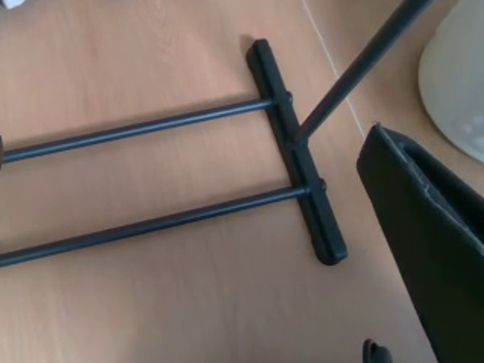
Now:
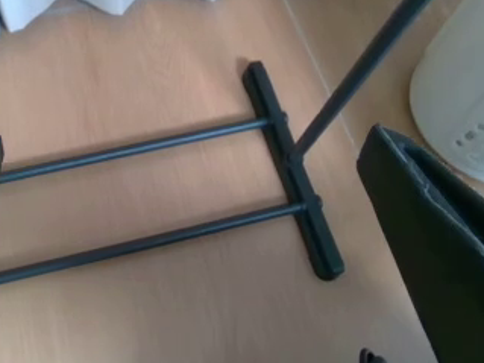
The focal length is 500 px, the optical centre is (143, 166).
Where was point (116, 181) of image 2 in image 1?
[115, 163]
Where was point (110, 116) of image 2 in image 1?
[109, 95]
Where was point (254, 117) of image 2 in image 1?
[258, 98]
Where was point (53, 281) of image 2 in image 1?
[52, 265]
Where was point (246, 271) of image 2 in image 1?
[248, 255]
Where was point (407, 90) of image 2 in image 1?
[416, 69]
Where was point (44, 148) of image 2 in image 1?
[42, 128]
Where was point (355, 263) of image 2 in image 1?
[358, 248]
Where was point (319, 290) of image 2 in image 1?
[321, 275]
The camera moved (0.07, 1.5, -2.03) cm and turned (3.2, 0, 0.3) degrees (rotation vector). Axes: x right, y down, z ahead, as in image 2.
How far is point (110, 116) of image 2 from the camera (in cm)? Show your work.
Same point in image 1: (109, 95)
Lens distortion: small
Corrected for the turn = (109, 95) rotated by (-3.2, 0, -0.3) degrees = (109, 123)
Shift in y = 123 - 116 = 7 px, too small to triangulate
Estimated depth ~ 88.8 cm
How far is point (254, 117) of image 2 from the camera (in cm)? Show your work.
Same point in image 1: (258, 98)
Lens distortion: small
Corrected for the turn = (258, 98) rotated by (-3.2, 0, -0.3) degrees = (257, 126)
Shift in y = 126 - 117 = 9 px, too small to triangulate
Estimated depth ~ 90.0 cm
